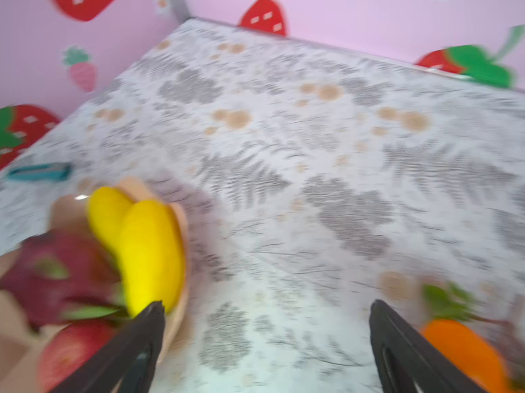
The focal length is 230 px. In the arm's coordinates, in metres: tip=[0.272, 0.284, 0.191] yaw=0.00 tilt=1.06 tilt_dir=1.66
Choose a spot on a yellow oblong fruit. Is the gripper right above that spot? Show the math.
Yellow oblong fruit: pixel (151, 246)
Where the gripper would land: (292, 332)
Error right in the image ≈ -0.124 m
Error up in the image ≈ 0.065 m
Image right, in the arm's axes = (cos(yaw), sin(yaw)) = (cos(0.00), sin(0.00)) = (1.000, 0.000)
Image up, in the arm's axes = (-sin(yaw), cos(yaw)) = (0.000, 1.000)
Move = error right · image right + error up · image up = -0.124 · (1.000, 0.000) + 0.065 · (0.000, 1.000) = (-0.124, 0.065) m
New position = tip + move = (0.272, 0.284) + (-0.124, 0.065) = (0.148, 0.349) m
Distance to move = √((-0.124)² + 0.065²) = 0.140 m
Lined up (within 0.02 m)? 0.140 ≥ 0.02, so no
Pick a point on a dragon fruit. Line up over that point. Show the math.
Dragon fruit: pixel (61, 280)
Where the gripper would land: (292, 332)
Error right in the image ≈ -0.219 m
Error up in the image ≈ 0.042 m
Image right, in the arm's axes = (cos(yaw), sin(yaw)) = (cos(0.00), sin(0.00)) = (1.000, 0.000)
Image up, in the arm's axes = (-sin(yaw), cos(yaw)) = (0.000, 1.000)
Move = error right · image right + error up · image up = -0.219 · (1.000, 0.000) + 0.042 · (0.000, 1.000) = (-0.219, 0.042) m
New position = tip + move = (0.272, 0.284) + (-0.219, 0.042) = (0.053, 0.326) m
Distance to move = √((-0.219)² + 0.042²) = 0.223 m
Lined up before moving (within 0.02 m)? 0.223 ≥ 0.02, so no
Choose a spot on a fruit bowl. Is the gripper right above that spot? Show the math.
Fruit bowl: pixel (13, 357)
Where the gripper would land: (292, 332)
Error right in the image ≈ -0.298 m
Error up in the image ≈ -0.018 m
Image right, in the arm's axes = (cos(yaw), sin(yaw)) = (cos(0.00), sin(0.00)) = (1.000, 0.000)
Image up, in the arm's axes = (-sin(yaw), cos(yaw)) = (0.000, 1.000)
Move = error right · image right + error up · image up = -0.298 · (1.000, 0.000) + (-0.018) · (0.000, 1.000) = (-0.298, -0.018) m
New position = tip + move = (0.272, 0.284) + (-0.298, -0.018) = (-0.026, 0.266) m
Distance to move = √((-0.298)² + (-0.018)²) = 0.299 m
Lined up (within 0.02 m)? 0.299 ≥ 0.02, so no
